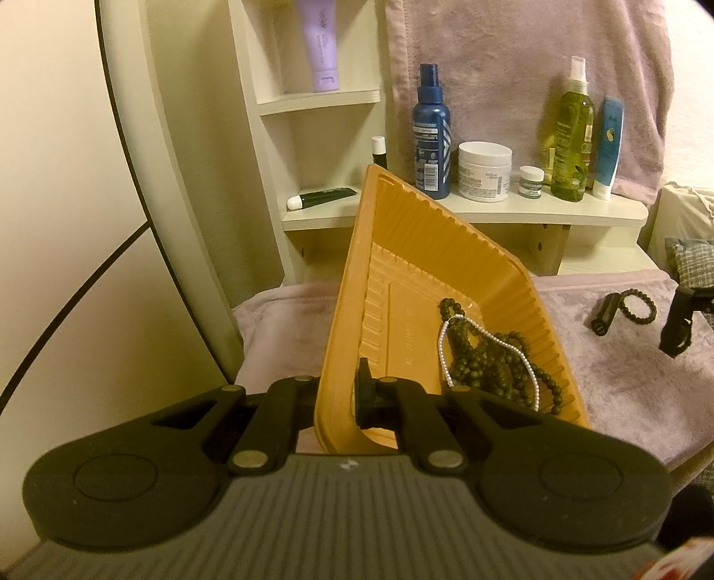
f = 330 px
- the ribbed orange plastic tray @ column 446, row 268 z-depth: 33.4 cm
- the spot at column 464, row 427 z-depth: 7.3 cm
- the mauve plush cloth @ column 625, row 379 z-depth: 23.1 cm
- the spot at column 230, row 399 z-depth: 7.9 cm
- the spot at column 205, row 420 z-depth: 6.9 cm
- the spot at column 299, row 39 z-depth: 29.7 cm
